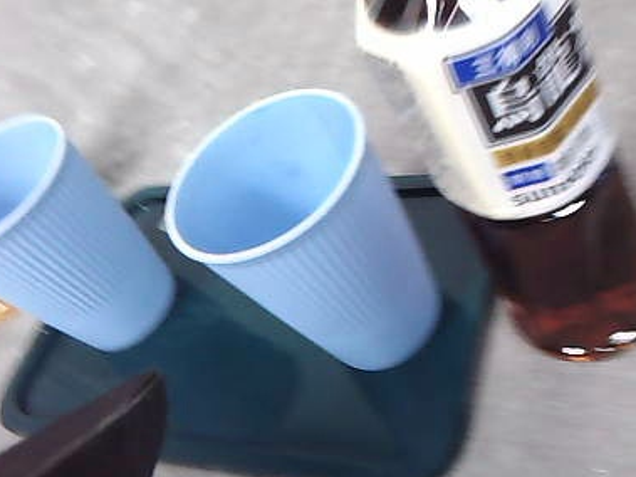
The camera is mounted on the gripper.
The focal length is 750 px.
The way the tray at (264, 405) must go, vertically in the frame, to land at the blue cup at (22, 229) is up.
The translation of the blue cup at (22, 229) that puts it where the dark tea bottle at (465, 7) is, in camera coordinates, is 7.1 in to the right, 2.2 in up and 5.6 in back.
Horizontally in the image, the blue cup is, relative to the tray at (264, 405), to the left.
